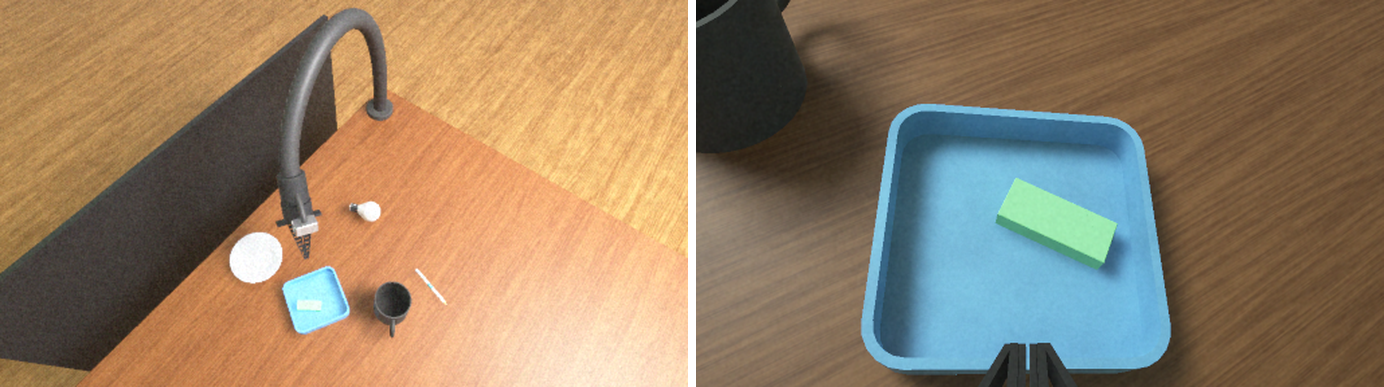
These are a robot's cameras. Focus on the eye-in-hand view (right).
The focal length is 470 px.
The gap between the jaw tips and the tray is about thirteen centimetres.
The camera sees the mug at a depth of twenty-one centimetres.
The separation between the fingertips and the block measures fourteen centimetres.
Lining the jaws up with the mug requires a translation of thirteen centimetres to the left and nine centimetres up.
